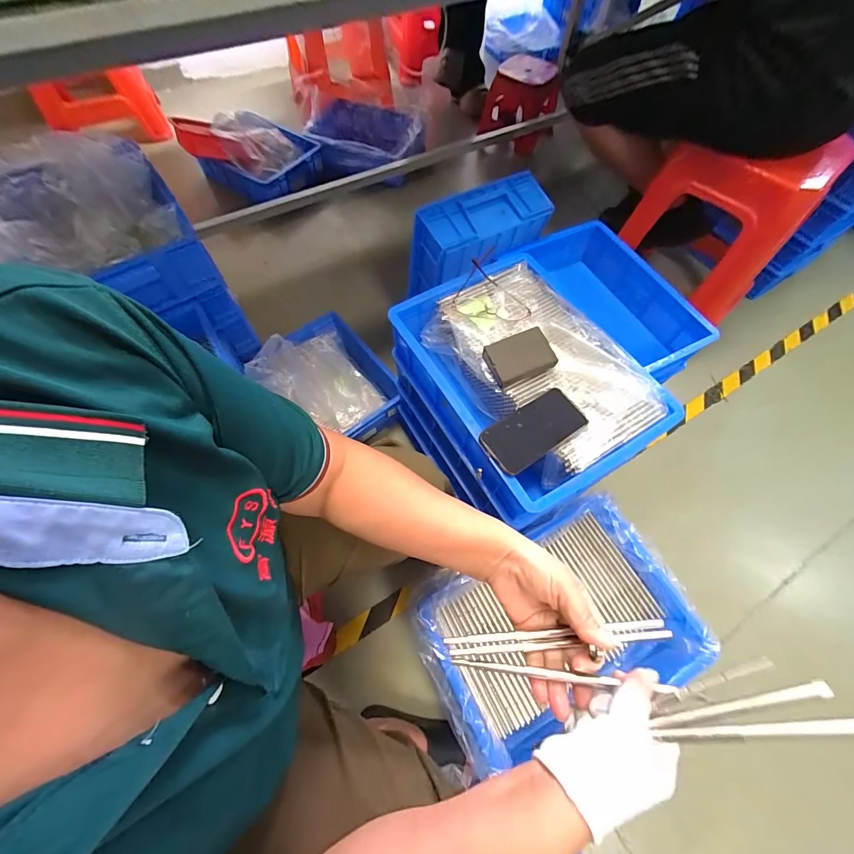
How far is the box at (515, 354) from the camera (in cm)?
58.6
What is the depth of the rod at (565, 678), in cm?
32.8
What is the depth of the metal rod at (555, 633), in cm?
35.2
